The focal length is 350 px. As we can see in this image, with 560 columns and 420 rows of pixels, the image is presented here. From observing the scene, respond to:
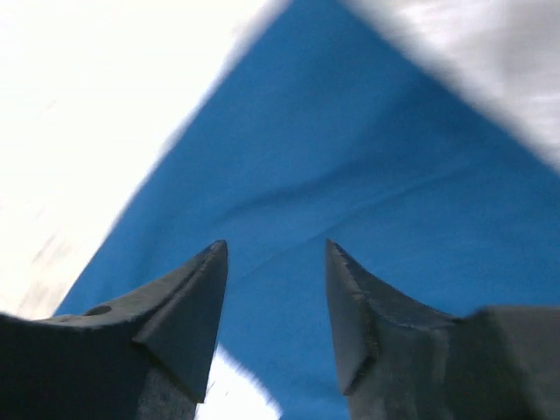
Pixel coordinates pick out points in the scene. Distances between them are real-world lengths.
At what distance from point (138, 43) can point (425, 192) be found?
227 millimetres

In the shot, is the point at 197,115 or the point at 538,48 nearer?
the point at 538,48

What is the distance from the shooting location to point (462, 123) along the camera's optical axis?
20.4 cm

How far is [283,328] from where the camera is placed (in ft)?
0.896

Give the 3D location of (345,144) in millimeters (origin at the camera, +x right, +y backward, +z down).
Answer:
(38, -226, -42)

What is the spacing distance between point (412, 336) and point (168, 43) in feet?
0.846

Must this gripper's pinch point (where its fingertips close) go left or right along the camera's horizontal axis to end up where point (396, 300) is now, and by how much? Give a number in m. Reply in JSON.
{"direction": "right", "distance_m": 0.032}

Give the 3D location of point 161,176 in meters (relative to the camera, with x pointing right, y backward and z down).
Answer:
(-0.098, -0.268, -0.025)

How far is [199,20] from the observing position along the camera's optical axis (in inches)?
9.08

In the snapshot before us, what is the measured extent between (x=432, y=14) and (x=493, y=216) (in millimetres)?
126

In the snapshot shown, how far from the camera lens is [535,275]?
21.3 cm

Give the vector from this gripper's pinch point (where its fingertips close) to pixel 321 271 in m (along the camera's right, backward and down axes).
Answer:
(0.031, -0.104, 0.028)

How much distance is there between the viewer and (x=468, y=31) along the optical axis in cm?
19.2

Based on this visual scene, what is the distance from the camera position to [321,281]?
255 mm

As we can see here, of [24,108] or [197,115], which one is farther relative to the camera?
[24,108]

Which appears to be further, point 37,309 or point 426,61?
point 37,309

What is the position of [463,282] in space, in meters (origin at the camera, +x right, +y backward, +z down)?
(0.117, -0.226, 0.049)

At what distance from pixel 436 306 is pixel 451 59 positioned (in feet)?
0.521

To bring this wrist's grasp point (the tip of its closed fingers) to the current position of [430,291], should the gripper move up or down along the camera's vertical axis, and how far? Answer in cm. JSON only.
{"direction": "down", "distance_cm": 3.9}

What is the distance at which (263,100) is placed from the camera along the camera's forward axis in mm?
233

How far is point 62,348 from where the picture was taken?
0.046m

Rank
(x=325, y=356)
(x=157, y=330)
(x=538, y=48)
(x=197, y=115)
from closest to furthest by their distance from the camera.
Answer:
1. (x=157, y=330)
2. (x=538, y=48)
3. (x=197, y=115)
4. (x=325, y=356)

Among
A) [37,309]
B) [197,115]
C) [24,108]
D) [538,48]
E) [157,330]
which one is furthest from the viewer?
[37,309]

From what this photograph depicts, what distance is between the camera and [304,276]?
258 mm

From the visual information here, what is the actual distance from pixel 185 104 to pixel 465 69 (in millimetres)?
185

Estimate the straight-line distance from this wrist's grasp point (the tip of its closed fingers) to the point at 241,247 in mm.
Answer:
120

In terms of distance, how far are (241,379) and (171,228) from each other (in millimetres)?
144
